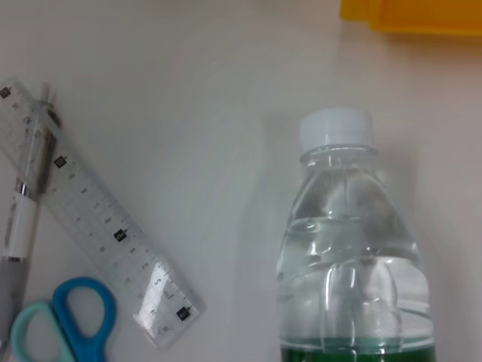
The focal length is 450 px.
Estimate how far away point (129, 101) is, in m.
0.254
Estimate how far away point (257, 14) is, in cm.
25.7
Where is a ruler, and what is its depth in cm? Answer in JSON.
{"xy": [139, 275], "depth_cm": 23.1}
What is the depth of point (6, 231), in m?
0.244
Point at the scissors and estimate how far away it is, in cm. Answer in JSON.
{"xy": [77, 347], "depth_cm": 22.3}
